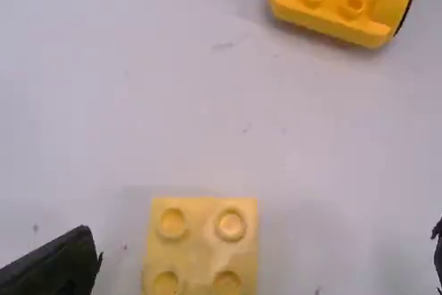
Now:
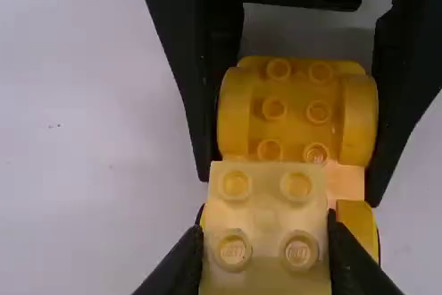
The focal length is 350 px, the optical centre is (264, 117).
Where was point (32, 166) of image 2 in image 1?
out of view
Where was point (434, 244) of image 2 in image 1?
out of view
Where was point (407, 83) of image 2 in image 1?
out of view
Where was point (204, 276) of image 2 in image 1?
on the gripper
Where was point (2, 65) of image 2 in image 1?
out of view
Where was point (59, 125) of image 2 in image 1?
out of view
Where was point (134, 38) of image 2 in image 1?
out of view
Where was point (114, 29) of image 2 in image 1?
out of view
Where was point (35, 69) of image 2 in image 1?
out of view
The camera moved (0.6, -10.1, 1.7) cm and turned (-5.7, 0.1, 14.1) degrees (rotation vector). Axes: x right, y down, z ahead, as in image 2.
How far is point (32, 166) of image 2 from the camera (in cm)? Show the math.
Same point in image 1: out of view, so can't triangulate
Depth by eye ≈ 15.2 cm
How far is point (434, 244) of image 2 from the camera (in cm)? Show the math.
Same point in image 1: out of view, so can't triangulate
Depth by eye ≈ 13.3 cm
